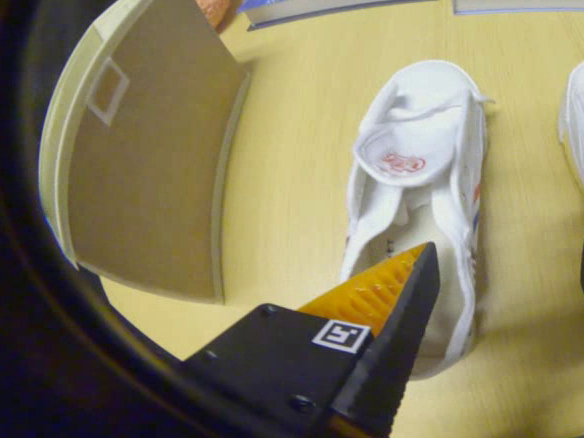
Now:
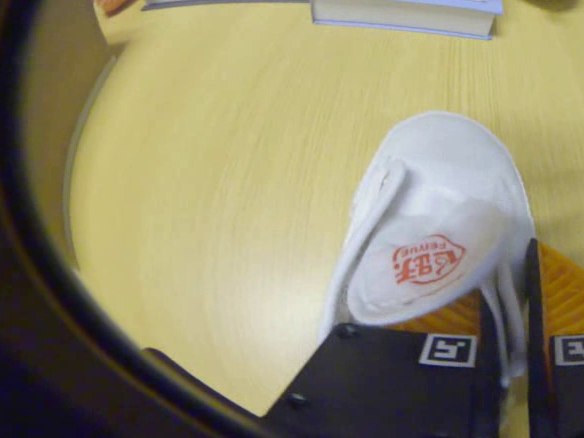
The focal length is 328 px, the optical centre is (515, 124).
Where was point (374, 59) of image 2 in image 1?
[519, 34]
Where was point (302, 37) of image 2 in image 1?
[453, 26]
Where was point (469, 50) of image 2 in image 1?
[579, 20]
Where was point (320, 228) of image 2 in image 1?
[542, 144]
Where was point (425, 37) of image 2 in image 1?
[545, 15]
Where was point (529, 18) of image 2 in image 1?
out of view
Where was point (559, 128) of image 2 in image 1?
out of view
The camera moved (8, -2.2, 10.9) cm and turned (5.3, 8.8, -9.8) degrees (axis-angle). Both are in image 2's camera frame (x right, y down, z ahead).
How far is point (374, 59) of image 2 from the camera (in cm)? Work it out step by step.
Match in image 1: (519, 34)
Lens distortion: too large to triangulate
Depth by eye ≈ 23.9 cm
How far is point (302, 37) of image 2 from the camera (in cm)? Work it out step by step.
Match in image 1: (453, 26)
Lens distortion: too large to triangulate
Depth by eye ≈ 22.9 cm
